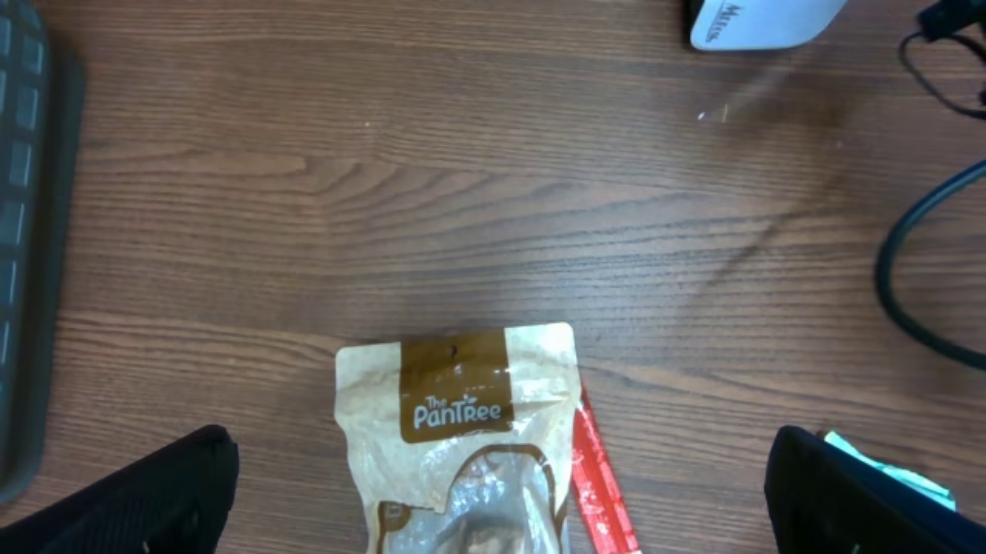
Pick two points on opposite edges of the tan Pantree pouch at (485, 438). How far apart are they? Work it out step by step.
True size ~ 14.2 cm
Endpoints: (347, 438), (570, 438)
Size in the image = 570 - 347 = 223 px
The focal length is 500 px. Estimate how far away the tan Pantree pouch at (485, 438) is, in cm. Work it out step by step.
Distance = focal length * true size / size in the image = 500 * 14.2 / 223 = 31.8 cm
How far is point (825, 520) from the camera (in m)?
0.077
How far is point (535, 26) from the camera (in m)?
0.358
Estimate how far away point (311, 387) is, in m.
0.336
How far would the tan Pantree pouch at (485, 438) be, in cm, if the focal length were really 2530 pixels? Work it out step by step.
Distance = focal length * true size / size in the image = 2530 * 14.2 / 223 = 161.1 cm
